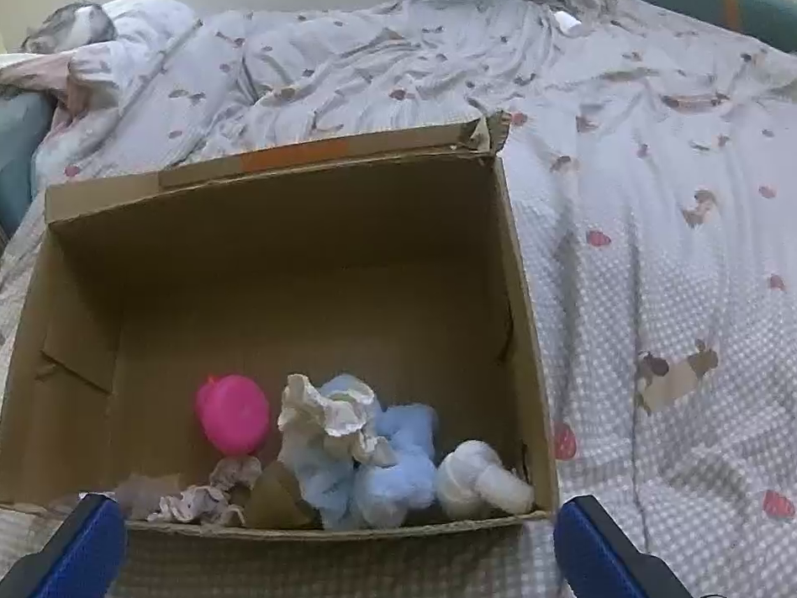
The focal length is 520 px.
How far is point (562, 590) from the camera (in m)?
0.206
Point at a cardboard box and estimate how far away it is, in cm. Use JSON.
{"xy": [364, 255], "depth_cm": 33.7}
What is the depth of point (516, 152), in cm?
51.4
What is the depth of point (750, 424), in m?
0.247
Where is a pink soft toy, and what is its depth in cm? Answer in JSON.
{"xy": [233, 407], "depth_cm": 29.8}
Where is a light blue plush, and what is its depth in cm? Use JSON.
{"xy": [397, 490], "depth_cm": 22.3}
